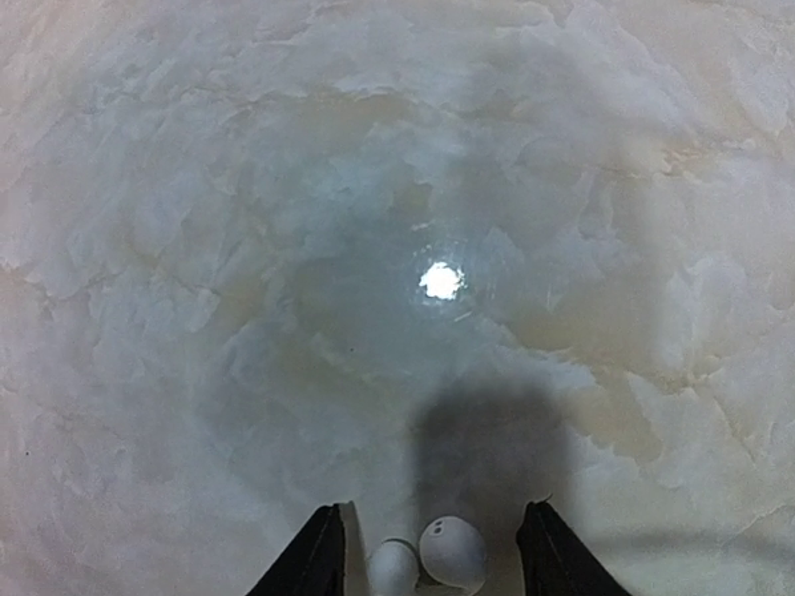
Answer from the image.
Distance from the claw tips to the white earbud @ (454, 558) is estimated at 0.4 inches.
